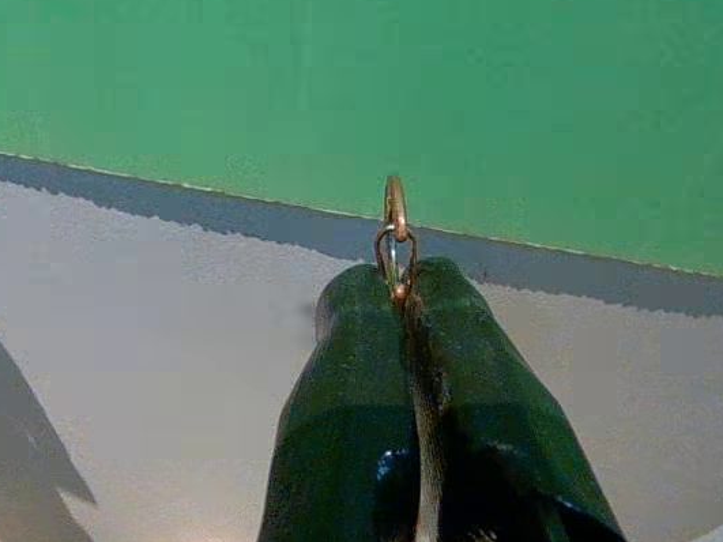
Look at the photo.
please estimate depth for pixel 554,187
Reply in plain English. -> Pixel 554,187 lies at roughly 19 centimeters from the camera.
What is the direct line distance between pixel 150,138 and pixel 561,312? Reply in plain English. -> Pixel 150,138 and pixel 561,312 sit about 18 centimeters from each other.
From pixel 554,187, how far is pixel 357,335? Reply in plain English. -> From pixel 554,187 to pixel 357,335 it is 14 centimeters.
